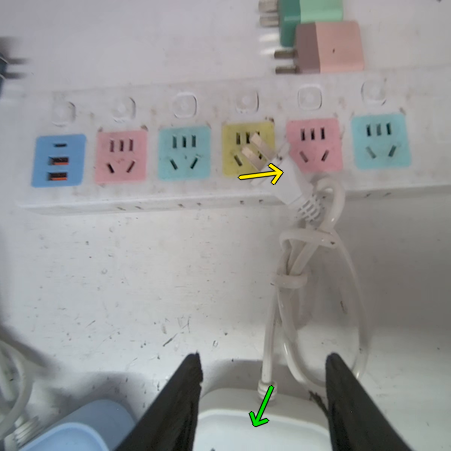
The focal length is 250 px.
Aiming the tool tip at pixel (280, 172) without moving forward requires 0.4 inches right and 1.9 inches up.
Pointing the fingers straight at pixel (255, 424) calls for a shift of 0.1 inches left and 2.6 inches down.
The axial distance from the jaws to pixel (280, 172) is 2.8 inches.
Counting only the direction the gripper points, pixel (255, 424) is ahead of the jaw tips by 0.6 inches.
